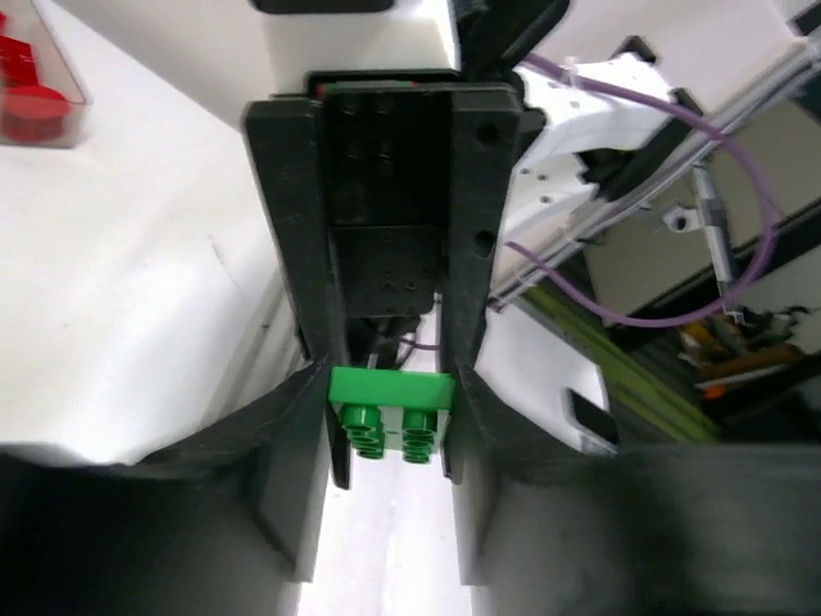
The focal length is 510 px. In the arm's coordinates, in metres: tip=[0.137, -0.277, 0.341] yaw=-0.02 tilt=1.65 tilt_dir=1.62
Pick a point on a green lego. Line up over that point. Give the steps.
Green lego: at (389, 410)
Where the gripper would land: (106, 614)
Gap right in the picture ~ 0.001 m
Gap up in the picture ~ -0.013 m (as if seen from straight overhead; perspective puts the point's pixel above the landing spot)
Picture right, in the arm's axes = (cos(yaw), sin(yaw)) = (cos(-0.02), sin(-0.02)) = (1.000, -0.020)
Picture up, in the arm's axes = (-sin(yaw), cos(yaw)) = (0.020, 1.000)
Move = gap right * picture right + gap up * picture up = 0.001 * (1.000, -0.020) + (-0.013) * (0.020, 1.000) = (0.001, -0.013) m
Target = tip + move = (0.137, -0.277) + (0.001, -0.013) = (0.138, -0.290) m
Length of the move = sqrt(0.001**2 + (-0.013)**2) = 0.013 m
Lined up to begin with (within 0.02 m)? 0.013 < 0.02, so yes
